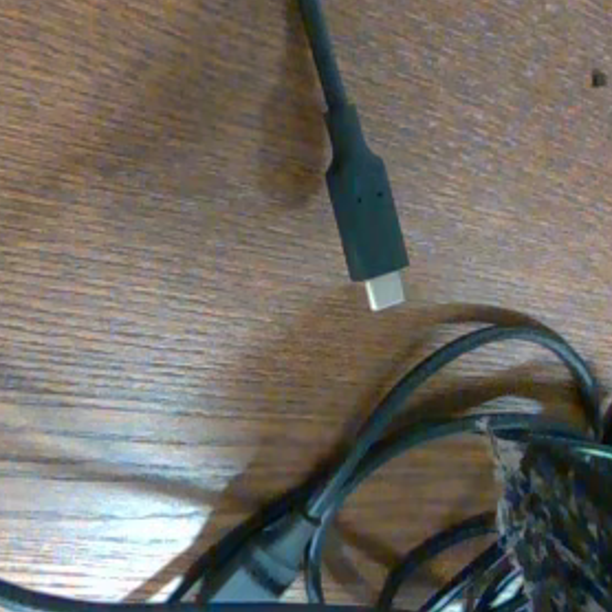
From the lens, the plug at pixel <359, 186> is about 15.1 centimetres away.
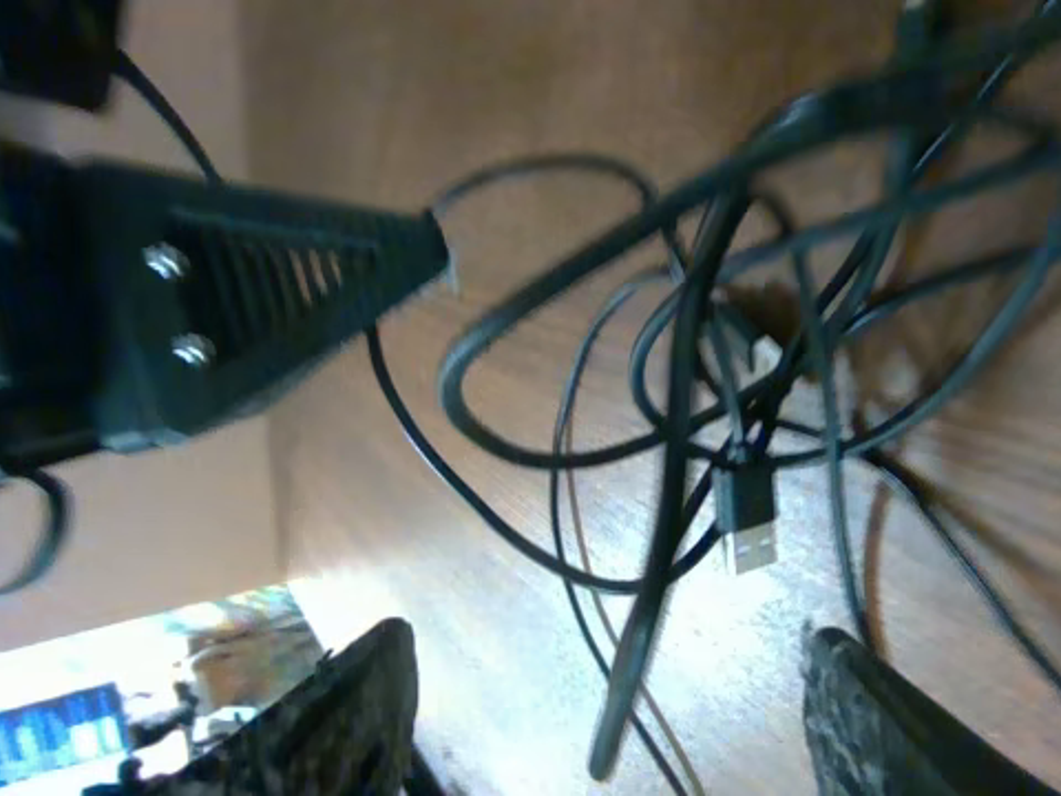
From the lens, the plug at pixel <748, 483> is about 17.4 centimetres away.
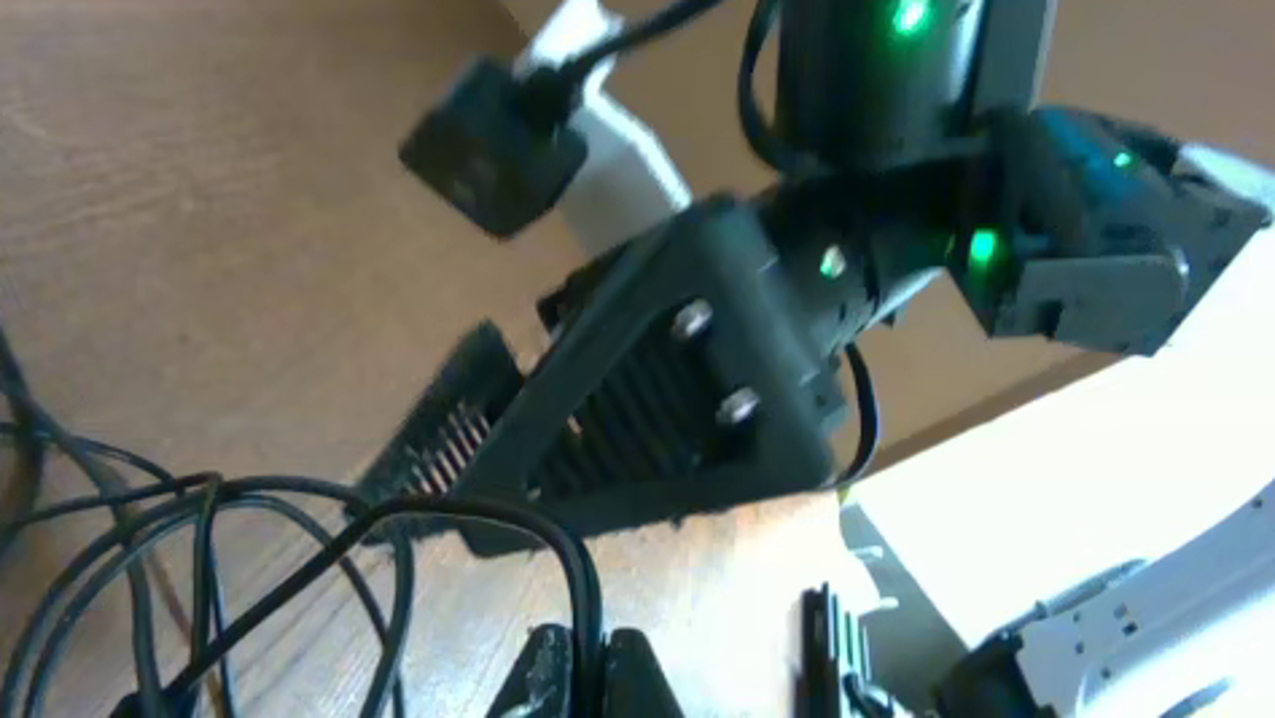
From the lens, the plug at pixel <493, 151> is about 23.1 centimetres away.
